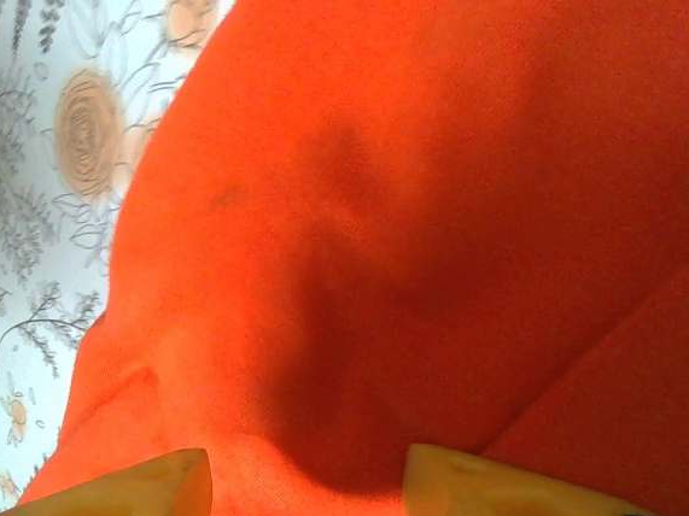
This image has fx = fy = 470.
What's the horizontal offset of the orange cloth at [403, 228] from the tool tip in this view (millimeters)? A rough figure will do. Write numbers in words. seventeen millimetres right
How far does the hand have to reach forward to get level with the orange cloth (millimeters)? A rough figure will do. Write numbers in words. fourteen millimetres
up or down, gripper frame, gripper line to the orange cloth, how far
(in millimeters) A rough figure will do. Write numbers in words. forty-five millimetres up
